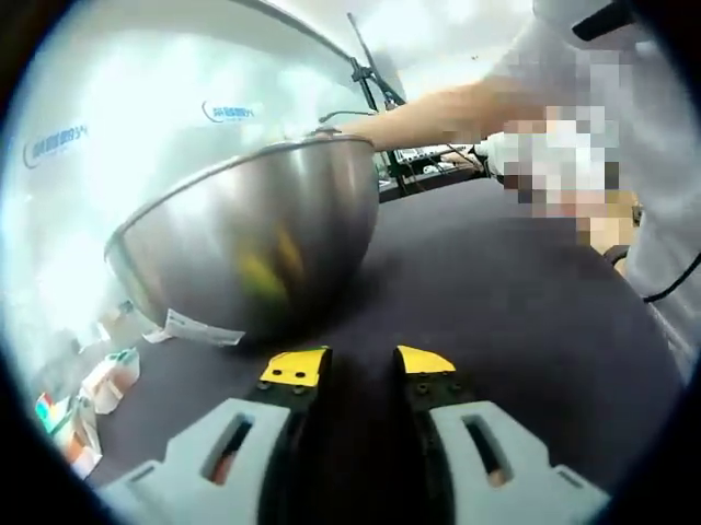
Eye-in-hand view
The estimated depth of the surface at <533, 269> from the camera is 15cm.
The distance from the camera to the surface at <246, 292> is 11cm.
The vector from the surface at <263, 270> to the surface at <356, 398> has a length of 8cm.
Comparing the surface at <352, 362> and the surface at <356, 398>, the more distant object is the surface at <352, 362>.
